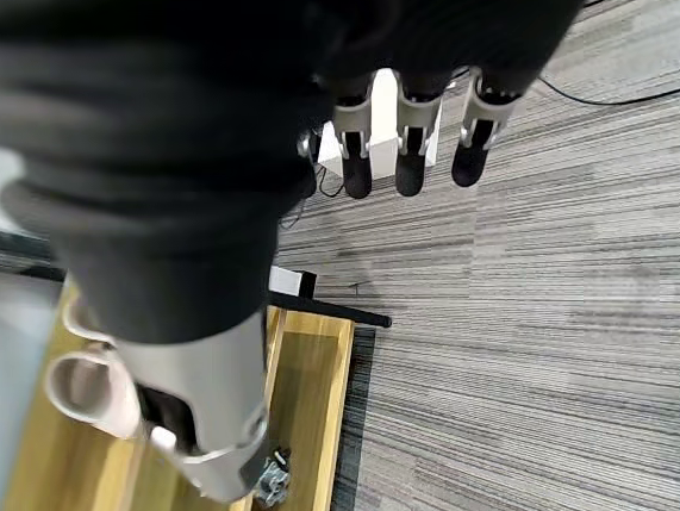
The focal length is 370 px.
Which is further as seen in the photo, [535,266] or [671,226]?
[535,266]

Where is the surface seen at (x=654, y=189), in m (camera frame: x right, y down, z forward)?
(0.469, -0.097, 0.571)

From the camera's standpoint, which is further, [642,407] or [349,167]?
[642,407]

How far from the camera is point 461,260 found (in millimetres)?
752

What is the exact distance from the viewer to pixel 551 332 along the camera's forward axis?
24.15 inches

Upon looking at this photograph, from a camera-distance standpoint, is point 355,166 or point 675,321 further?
point 675,321

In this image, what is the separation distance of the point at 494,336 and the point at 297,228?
663mm

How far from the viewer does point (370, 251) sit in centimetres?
92.0

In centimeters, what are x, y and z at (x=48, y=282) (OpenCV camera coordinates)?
(-47.0, 4.5, 60.2)

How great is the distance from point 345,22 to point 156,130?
0.091 feet

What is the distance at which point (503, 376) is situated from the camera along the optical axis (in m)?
0.65

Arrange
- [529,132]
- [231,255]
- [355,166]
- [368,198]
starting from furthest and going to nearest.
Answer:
[368,198], [529,132], [355,166], [231,255]

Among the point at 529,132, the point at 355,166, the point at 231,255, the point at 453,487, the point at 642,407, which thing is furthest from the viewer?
the point at 529,132

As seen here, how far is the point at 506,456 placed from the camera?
0.61m

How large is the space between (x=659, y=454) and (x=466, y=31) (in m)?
0.66

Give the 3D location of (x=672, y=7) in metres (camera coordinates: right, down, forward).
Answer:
(0.537, -0.401, 0.616)

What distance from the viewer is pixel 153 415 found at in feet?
0.23

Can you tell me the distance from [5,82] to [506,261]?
2.414ft

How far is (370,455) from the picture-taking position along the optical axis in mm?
776

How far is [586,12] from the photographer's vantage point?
0.71 metres

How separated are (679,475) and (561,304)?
25.9 cm

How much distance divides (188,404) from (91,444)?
700 mm

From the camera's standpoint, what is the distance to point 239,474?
9.0cm
